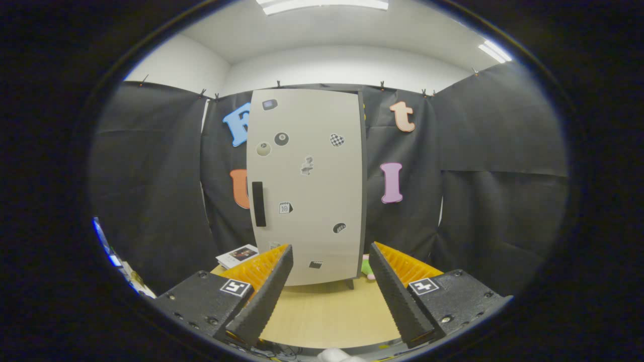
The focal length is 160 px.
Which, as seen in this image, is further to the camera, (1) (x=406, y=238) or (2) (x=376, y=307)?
(1) (x=406, y=238)

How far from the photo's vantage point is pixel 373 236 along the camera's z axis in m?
1.13

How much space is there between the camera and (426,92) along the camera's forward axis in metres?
1.02

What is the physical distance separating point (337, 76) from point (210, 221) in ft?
5.56

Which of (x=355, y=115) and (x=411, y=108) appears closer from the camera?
(x=355, y=115)

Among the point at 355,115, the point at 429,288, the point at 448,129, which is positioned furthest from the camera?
the point at 448,129

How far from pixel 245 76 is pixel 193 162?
3.293ft

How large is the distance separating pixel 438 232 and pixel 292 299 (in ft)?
3.79

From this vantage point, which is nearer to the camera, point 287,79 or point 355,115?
point 355,115

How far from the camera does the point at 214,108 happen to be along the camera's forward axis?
1007 mm

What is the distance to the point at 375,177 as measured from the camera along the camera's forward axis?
1071 mm

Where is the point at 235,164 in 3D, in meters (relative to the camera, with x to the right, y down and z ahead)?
(-0.667, -0.192, 1.060)

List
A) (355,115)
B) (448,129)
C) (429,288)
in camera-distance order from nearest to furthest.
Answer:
(429,288) < (355,115) < (448,129)

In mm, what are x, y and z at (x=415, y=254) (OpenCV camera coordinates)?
(728, 629, 1114)

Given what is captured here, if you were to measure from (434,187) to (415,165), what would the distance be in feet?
0.77

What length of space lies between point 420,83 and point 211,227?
2.31m

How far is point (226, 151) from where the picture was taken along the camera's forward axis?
1047mm

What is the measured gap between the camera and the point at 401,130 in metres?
1.02

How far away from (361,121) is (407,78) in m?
1.25

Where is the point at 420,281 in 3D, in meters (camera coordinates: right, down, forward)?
(0.057, 0.066, 0.073)

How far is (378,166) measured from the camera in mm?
1067

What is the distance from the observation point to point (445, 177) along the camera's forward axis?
3.280 ft

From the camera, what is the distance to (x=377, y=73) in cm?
103.4
